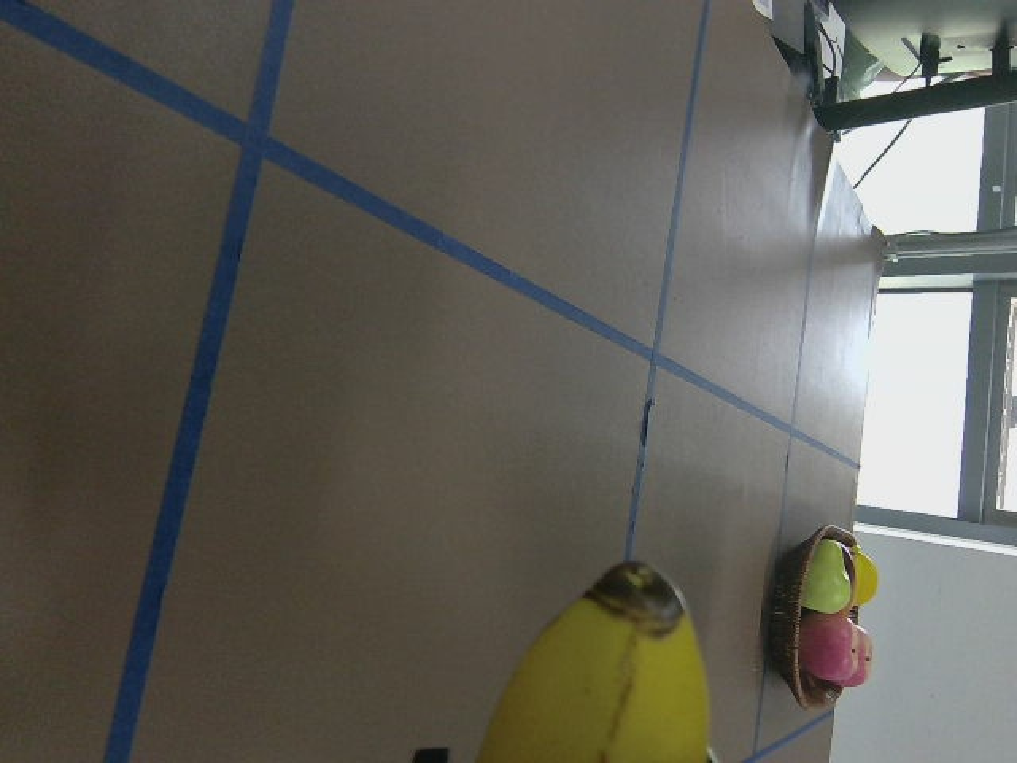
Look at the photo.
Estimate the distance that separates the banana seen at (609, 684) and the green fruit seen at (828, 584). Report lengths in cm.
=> 87.1 centimetres
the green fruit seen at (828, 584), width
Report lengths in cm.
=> 4.9 centimetres
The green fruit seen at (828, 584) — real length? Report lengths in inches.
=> 3.3 inches
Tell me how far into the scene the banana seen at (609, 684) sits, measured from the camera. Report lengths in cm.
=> 12.1 centimetres
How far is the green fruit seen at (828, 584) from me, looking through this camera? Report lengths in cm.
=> 88.7 centimetres
